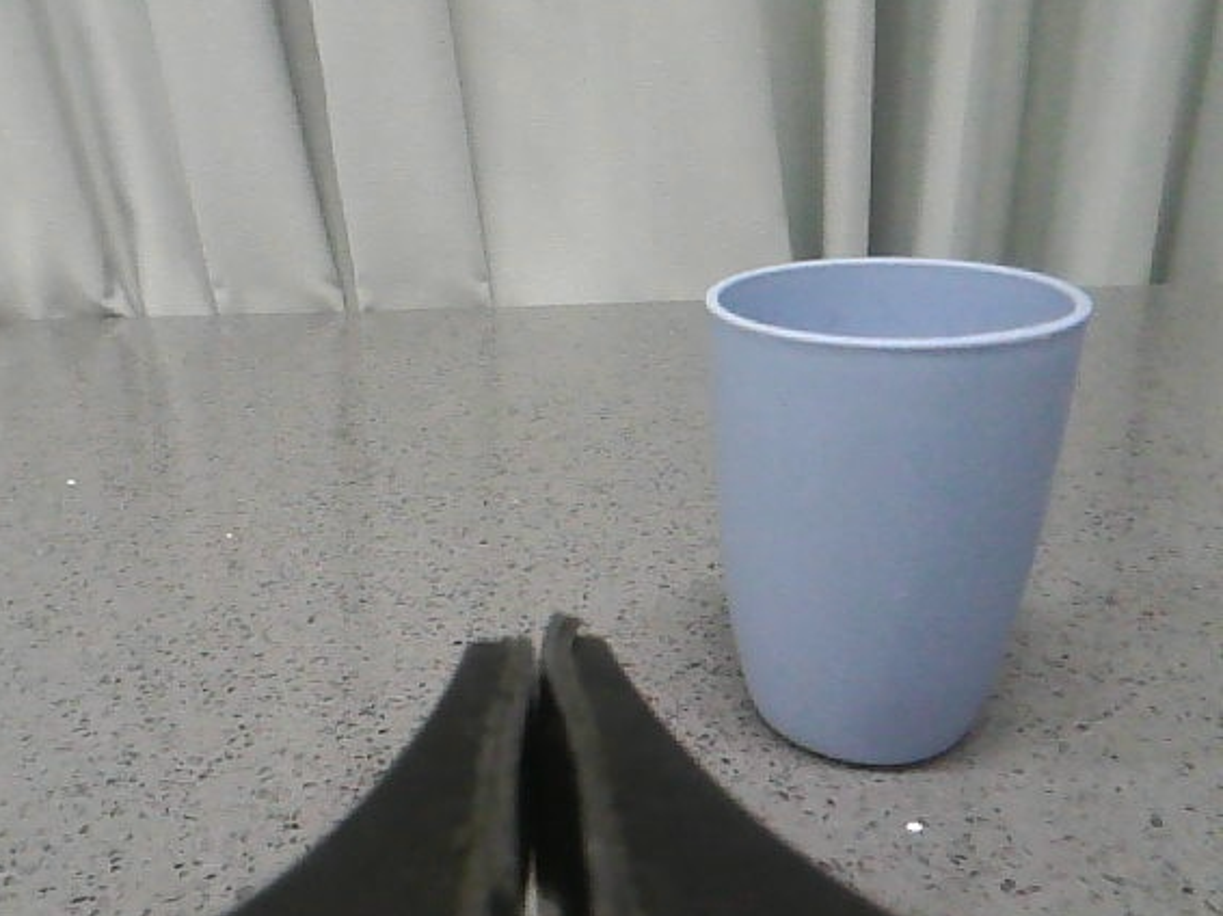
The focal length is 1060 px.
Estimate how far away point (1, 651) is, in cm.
31.5
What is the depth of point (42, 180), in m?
0.677
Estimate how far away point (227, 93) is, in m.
0.642
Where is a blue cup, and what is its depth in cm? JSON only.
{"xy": [893, 510], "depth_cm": 21.1}
